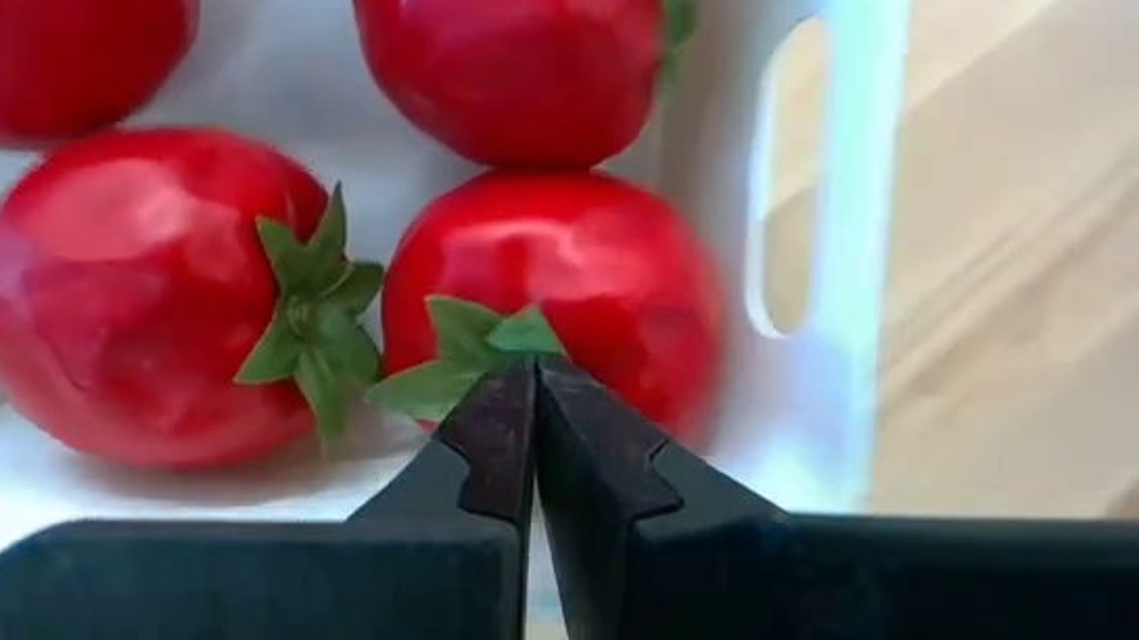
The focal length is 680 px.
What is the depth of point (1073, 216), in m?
0.193
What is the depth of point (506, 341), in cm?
11.2
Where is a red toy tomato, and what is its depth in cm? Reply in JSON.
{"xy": [149, 277], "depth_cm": 11.7}
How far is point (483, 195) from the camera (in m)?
0.127
